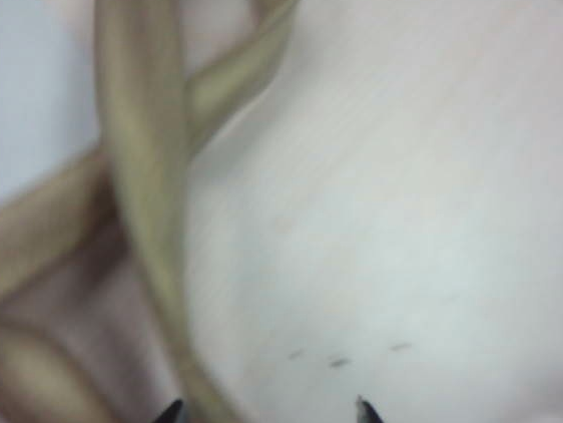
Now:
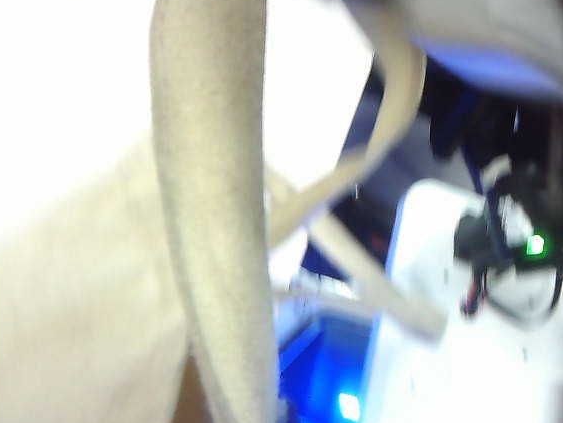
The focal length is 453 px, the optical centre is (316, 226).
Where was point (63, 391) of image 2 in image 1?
out of view
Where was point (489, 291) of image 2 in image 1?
out of view
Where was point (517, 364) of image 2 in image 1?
out of view
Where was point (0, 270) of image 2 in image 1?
out of view
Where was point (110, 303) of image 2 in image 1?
out of view
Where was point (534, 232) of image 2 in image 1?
out of view
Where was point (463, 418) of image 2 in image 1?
out of view
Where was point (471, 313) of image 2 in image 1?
out of view
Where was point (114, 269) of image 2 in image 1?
out of view
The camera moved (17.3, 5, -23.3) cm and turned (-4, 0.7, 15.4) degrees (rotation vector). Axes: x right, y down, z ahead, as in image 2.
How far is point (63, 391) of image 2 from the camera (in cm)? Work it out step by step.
In image 1: out of view, so can't triangulate
Depth: about 31.6 cm
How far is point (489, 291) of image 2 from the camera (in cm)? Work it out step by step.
In image 1: out of view, so can't triangulate
Depth: about 44.6 cm
